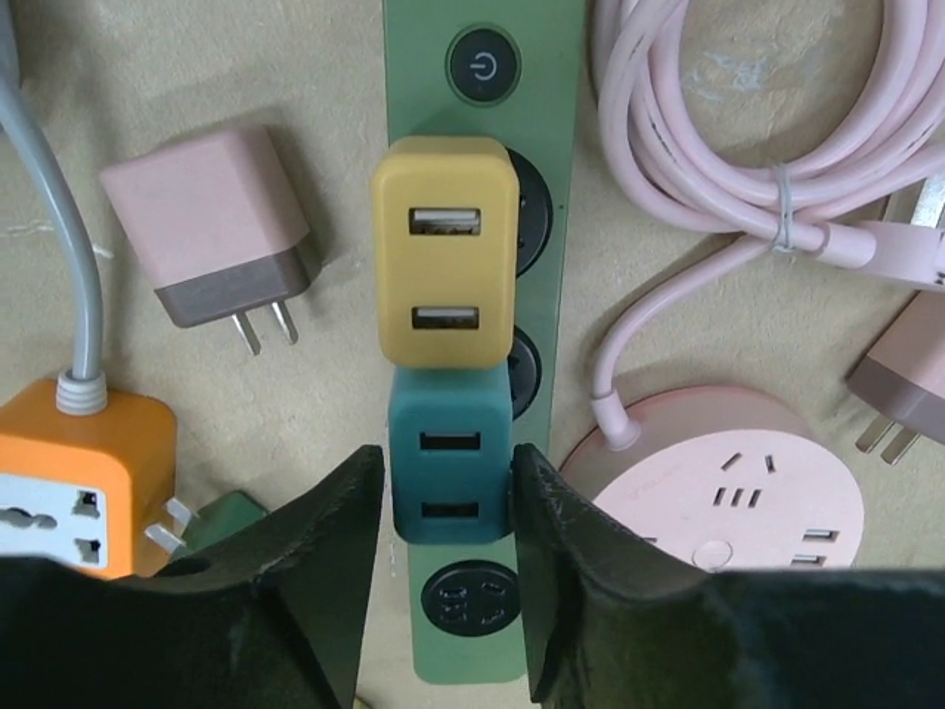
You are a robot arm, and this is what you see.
1. Quick one: the green power strip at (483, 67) relative to the gripper fingertips, in mm, axes x right, y up, z backward?
9, 91, 18
2. How would the fingertips need to move, in mm along the camera axes x right, y up, z backward, to reach the pink charger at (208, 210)? Give x, y, z.
-60, 62, 4
3. Relative to the gripper's fingertips, what are the x, y and z of the yellow plug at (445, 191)? Camera axes x right, y up, z backward; units mm.
2, 53, 51
